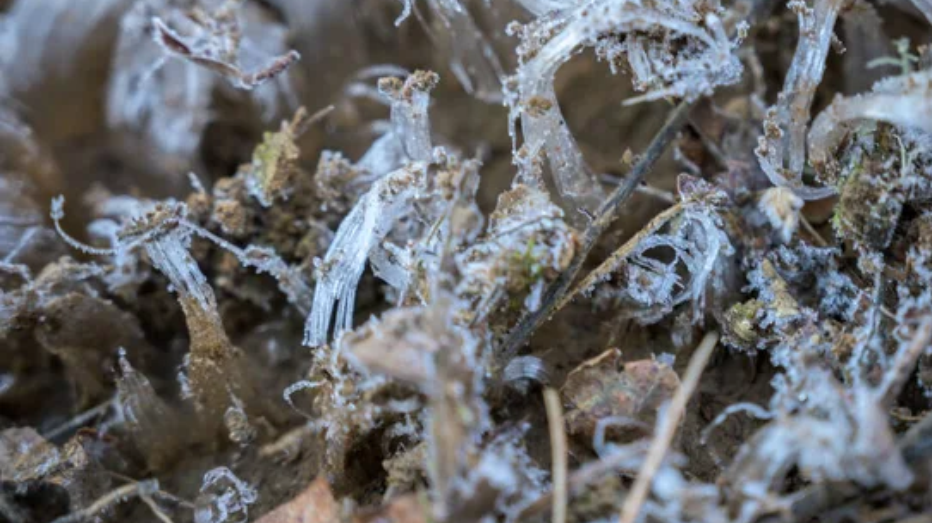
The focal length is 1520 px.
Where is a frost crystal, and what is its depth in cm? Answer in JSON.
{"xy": [625, 40], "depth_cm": 21.2}
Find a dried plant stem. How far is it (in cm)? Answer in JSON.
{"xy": [633, 498], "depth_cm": 17.8}
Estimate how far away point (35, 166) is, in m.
0.254
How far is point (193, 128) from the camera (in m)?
0.260
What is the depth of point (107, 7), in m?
0.280
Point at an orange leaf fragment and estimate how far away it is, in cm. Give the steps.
Position in the image: (616, 393)
Opposite edges: (566, 405), (678, 379)
Span in the image = sqrt((678 - 566)^2 + (405 - 379)^2) = 115 px
Real span: about 1.5 cm
Depth = focal length * real span / span in the image = 1520 * 1.5 / 115 = 19.8 cm
